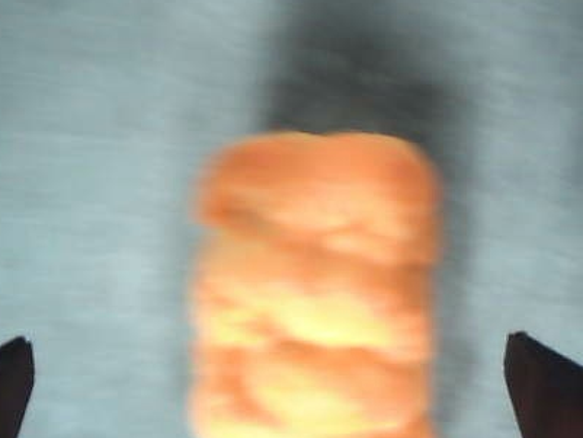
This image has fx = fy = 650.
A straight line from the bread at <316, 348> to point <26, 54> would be twelve centimetres long.
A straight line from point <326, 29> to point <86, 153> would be eight centimetres long.
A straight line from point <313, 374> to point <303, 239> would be three centimetres long.
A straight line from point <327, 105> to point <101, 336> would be ten centimetres long.
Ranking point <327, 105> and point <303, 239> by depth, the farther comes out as point <327, 105>.
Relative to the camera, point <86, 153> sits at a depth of nineteen centimetres.
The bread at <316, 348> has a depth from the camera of thirteen centimetres.
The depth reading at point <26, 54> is eighteen centimetres.
